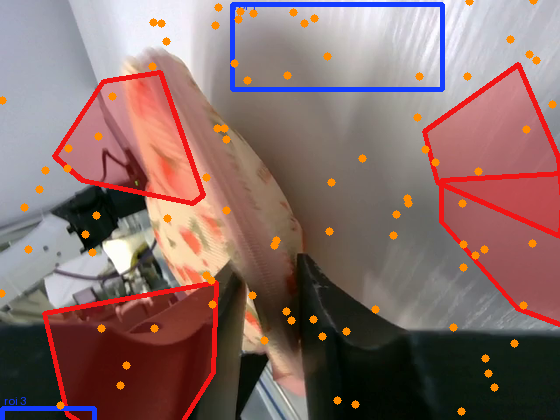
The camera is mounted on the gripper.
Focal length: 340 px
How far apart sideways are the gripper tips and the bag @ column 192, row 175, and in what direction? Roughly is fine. Left 25mm
